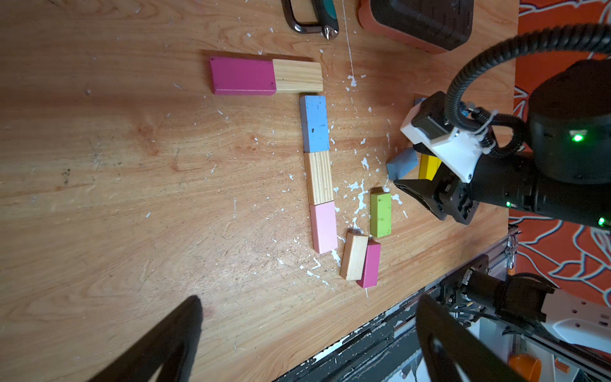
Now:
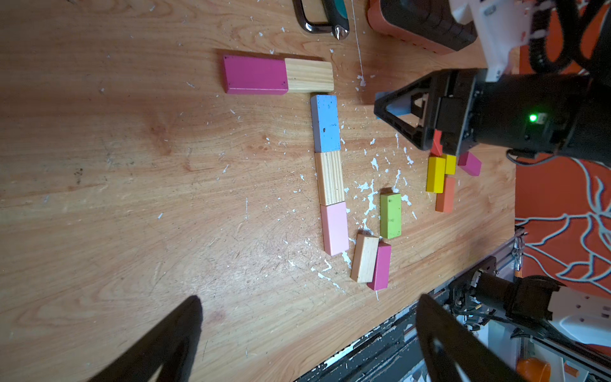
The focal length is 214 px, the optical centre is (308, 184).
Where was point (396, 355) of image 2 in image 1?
[385, 350]
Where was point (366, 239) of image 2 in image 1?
[355, 237]
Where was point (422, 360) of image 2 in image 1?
[412, 355]
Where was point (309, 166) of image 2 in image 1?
[298, 166]
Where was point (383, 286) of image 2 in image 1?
[372, 284]
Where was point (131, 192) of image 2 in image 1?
[119, 191]
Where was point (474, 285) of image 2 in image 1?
[465, 282]
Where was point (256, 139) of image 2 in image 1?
[244, 139]
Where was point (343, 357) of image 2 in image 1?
[332, 352]
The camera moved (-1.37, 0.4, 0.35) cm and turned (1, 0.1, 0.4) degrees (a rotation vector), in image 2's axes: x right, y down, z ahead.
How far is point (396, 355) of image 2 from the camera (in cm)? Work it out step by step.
Same point in image 1: (385, 350)
Lens distortion: small, but non-square pixels can throw off triangulation
Depth ~ 36.5 cm
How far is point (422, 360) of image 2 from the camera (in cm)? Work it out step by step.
Same point in image 1: (412, 355)
Lens distortion: small, but non-square pixels can throw off triangulation
Depth ~ 40.3 cm
